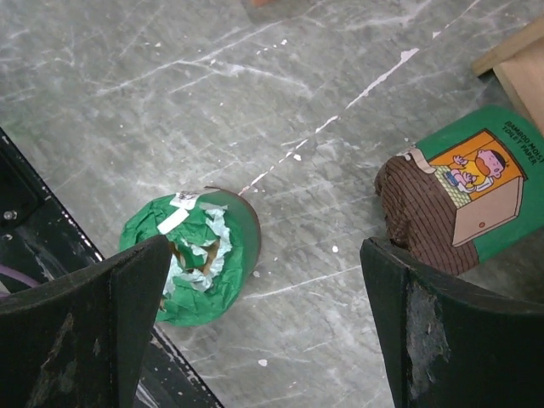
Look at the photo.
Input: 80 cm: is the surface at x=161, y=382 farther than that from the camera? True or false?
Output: False.
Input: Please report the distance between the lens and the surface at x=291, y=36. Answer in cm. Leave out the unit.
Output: 37.0
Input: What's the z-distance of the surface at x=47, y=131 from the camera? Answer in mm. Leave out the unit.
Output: 395
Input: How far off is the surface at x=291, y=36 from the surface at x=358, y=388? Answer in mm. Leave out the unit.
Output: 412
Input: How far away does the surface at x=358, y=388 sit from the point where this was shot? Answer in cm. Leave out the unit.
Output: 38.8
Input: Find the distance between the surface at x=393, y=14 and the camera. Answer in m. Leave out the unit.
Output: 0.362
